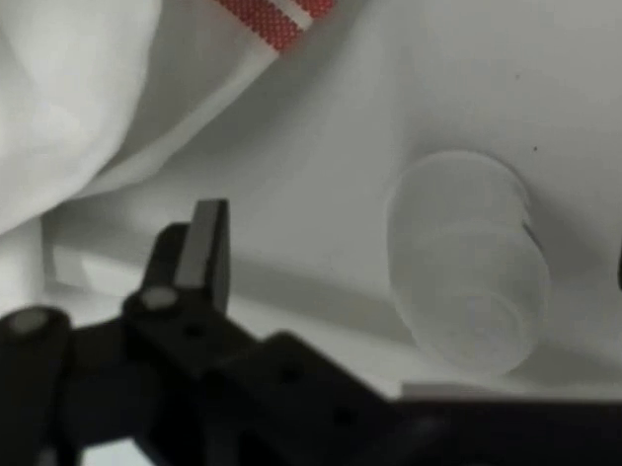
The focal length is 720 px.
Judging by the image, how wide do you think the small white bottle @ (463, 251) is?
A) 74 mm
B) 148 mm
C) 37 mm
C

Depth reading at the small white bottle @ (463, 251)?
A) 83 mm
B) 175 mm
C) 255 mm
D) 120 mm
B

